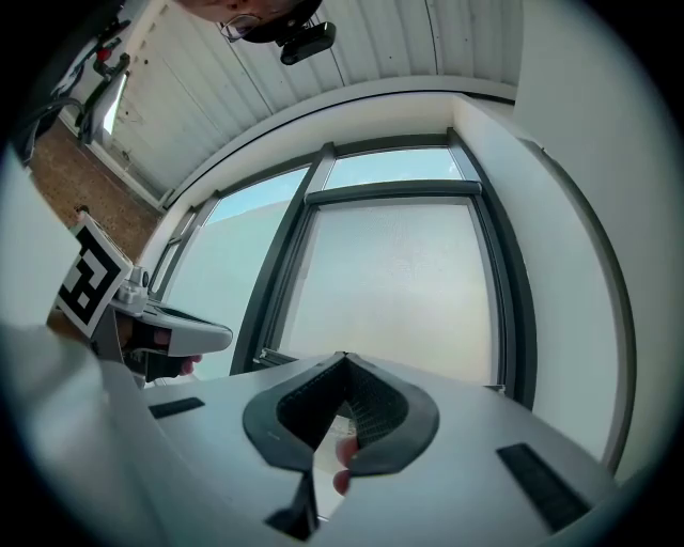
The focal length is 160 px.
### Please identify which of the spot at (302, 327) and the spot at (493, 264) is nearest the camera. Answer in JSON.
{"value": "spot at (493, 264)"}

### What distance is there between the spot at (389, 220) and the spot at (329, 155), in inches? Answer in JSON.
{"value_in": 31.3}

### Which one's further back, the spot at (389, 220) or the spot at (329, 155)? Answer in JSON.
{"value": "spot at (329, 155)"}

### hey which is further back, the spot at (329, 240) or the spot at (282, 181)
Answer in JSON.
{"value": "spot at (282, 181)"}

### How far does the spot at (421, 219) lie from the point of view of this shot, in inches? Answer in JSON.
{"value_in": 26.4}

### What is the Euclidean distance between the spot at (421, 219) and the spot at (329, 240), in inches? Answer in JSON.
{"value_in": 17.2}

### how far is it the spot at (493, 264) to the spot at (282, 181)
(Unit: inches) Answer in JSON.
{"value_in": 60.5}

